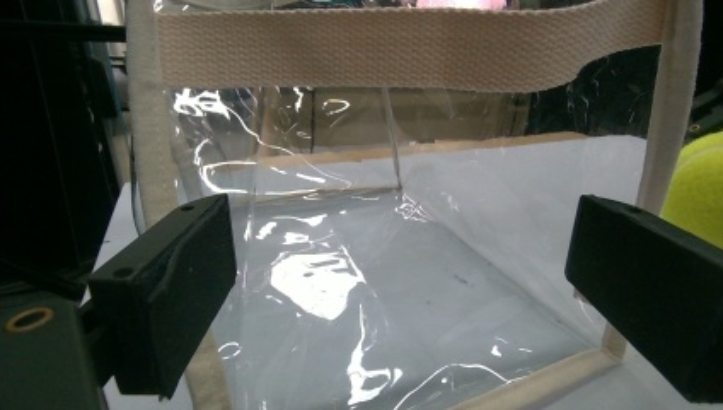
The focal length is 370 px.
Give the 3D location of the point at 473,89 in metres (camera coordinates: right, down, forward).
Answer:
(0.036, -0.037, 0.119)

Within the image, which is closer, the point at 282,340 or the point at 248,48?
the point at 248,48

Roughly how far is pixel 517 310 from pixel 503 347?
37 millimetres

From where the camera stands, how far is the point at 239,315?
8.82 inches

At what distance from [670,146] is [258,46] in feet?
0.534

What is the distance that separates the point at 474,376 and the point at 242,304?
142 millimetres

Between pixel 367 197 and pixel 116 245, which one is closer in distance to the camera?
pixel 116 245

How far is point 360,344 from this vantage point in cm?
20.6

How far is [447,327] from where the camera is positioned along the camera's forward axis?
0.725 feet

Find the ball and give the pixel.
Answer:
(694, 193)

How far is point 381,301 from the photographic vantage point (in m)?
0.239

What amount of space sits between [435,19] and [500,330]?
0.590 feet

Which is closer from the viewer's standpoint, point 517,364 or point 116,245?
point 517,364

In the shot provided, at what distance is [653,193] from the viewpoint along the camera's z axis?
0.157m

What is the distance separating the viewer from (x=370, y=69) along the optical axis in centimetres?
12.1

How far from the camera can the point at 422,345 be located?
0.679ft

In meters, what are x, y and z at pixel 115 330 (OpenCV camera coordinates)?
(-0.044, 0.022, 0.066)

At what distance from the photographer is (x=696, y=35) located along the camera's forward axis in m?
0.126
